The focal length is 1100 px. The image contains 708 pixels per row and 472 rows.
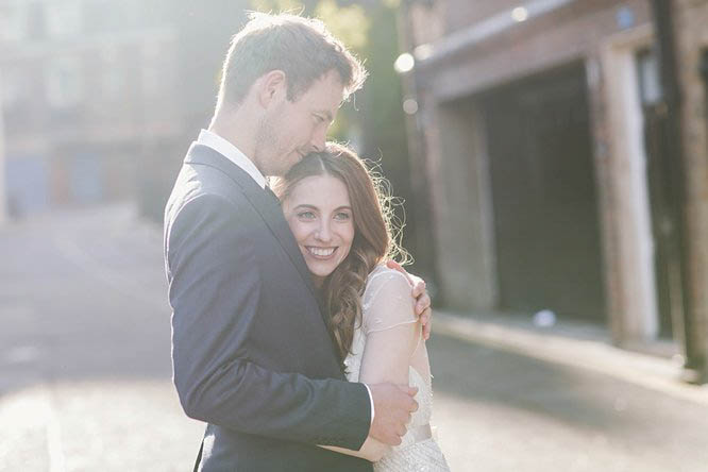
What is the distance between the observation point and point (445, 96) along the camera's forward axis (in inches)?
570

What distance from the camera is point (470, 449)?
661 centimetres

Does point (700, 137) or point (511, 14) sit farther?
point (511, 14)

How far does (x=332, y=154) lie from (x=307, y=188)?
0.34 ft

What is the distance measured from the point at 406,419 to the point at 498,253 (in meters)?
12.4

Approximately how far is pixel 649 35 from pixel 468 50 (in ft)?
13.2

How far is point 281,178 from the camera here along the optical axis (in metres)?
2.63

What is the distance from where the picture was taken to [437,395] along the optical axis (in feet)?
27.6

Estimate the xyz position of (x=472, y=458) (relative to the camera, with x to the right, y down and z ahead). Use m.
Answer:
(0.69, 1.29, 6.38)

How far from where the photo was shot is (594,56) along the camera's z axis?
1067cm

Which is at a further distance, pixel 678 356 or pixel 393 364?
pixel 678 356

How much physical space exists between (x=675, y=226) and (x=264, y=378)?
7.30 m

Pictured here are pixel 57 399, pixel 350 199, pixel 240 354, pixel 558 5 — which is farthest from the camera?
pixel 558 5

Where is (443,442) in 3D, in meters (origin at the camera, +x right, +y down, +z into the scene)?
(0.56, 1.29, 6.84)

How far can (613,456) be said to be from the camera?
624cm

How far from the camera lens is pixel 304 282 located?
2.26 metres

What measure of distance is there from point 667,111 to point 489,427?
10.9 feet

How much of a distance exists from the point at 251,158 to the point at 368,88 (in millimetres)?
14305

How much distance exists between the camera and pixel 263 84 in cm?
232

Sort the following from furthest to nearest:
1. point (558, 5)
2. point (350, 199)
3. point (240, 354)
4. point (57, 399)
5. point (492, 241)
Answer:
point (492, 241), point (558, 5), point (57, 399), point (350, 199), point (240, 354)

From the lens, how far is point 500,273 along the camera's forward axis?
14.5m

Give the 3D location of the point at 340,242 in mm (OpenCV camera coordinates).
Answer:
(-31, 16, 2584)

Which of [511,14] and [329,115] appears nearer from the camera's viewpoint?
[329,115]
